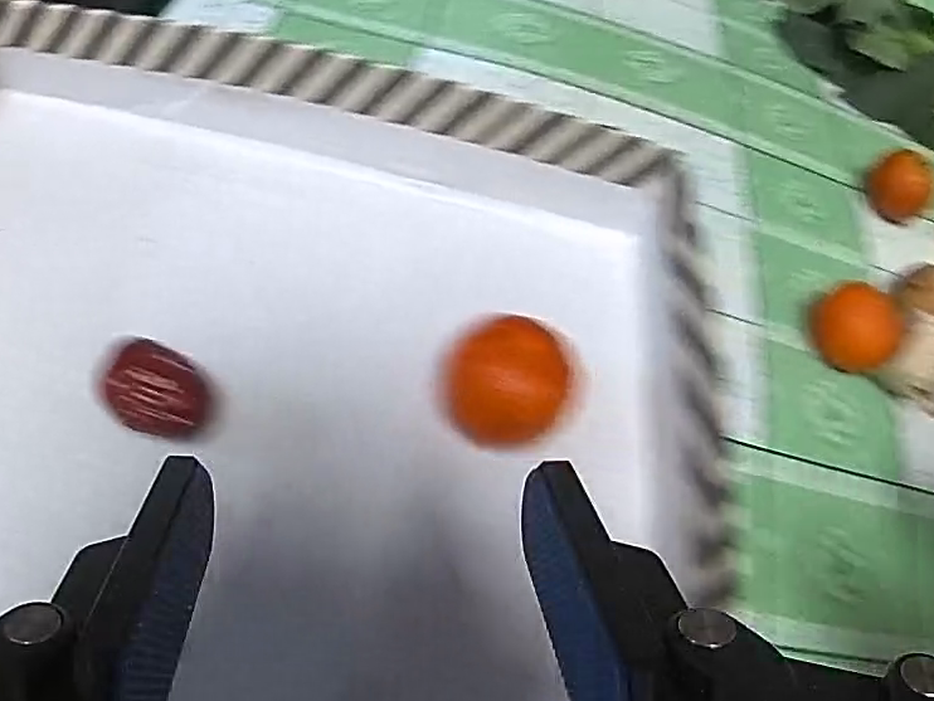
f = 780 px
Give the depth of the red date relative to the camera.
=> 6.7 inches.
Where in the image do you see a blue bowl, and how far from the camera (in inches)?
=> Not visible.
